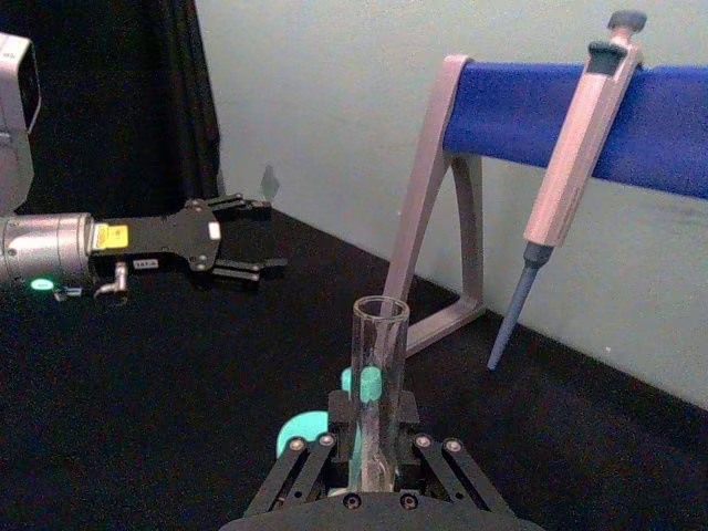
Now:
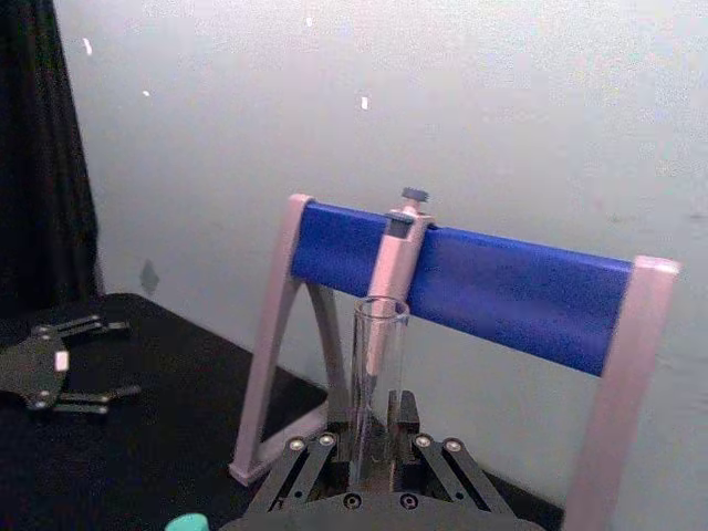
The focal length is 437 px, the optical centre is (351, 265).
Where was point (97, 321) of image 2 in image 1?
[241, 199]
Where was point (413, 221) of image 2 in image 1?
[625, 53]
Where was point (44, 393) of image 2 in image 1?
[203, 257]
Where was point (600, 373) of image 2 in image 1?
out of view
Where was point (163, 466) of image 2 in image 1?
[302, 345]
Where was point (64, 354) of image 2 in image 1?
[216, 225]
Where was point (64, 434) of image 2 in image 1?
[211, 311]
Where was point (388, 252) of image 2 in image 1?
[586, 96]
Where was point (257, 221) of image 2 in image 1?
[386, 112]
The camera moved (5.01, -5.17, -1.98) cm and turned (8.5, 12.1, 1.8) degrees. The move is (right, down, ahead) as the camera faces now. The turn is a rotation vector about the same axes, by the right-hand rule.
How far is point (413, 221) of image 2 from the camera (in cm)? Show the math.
In image 1: (625, 53)
Lens distortion: small
With the camera's turn undone = (625, 53) rotated by (-8.5, -12.1, -1.8) degrees = (494, 138)
Parallax in y = 138 - 221 = -83 px
Pixels from centre = 138 - 265 = -127 px
Depth = (focal length × move down - pixels from centre × move ahead) / parallax = (437 × (-5.17) - (-127) × (-1.98)) / (-83) = (-2259.29 - 251.46) / (-83) = -2510.75 / (-83) = 30.2 cm
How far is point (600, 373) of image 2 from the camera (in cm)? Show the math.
In image 1: out of view, so can't triangulate
Estimated depth ≈ 24.9 cm
